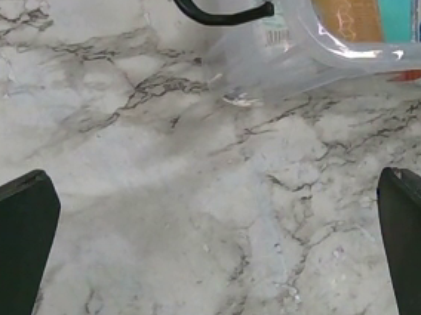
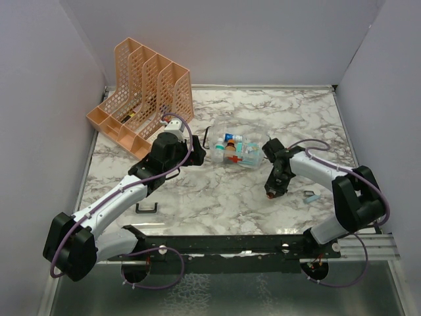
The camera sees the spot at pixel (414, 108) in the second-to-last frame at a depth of 14 inches.
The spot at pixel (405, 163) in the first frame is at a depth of 14 inches.
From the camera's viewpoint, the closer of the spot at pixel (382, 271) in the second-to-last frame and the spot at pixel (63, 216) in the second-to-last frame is the spot at pixel (63, 216) in the second-to-last frame.
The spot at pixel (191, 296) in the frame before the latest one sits 12 inches from the camera.
